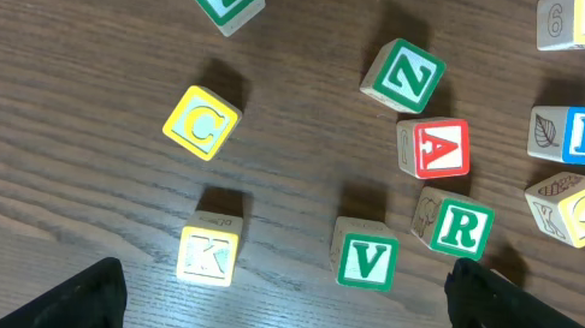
Question: For the light-wood cube at x=571, y=201 to come in line with the fixed gripper, does it have to move right? Reply YES or NO.
Answer: NO.

Question: Which direction, right or left, takes the gripper farther from the yellow-faced cube at x=204, y=119?
Answer: Right.

Question: Determine whether the light-wood cube at x=571, y=201 is down or up from the yellow-faced cube at x=204, y=119 in the image.
Answer: Down.

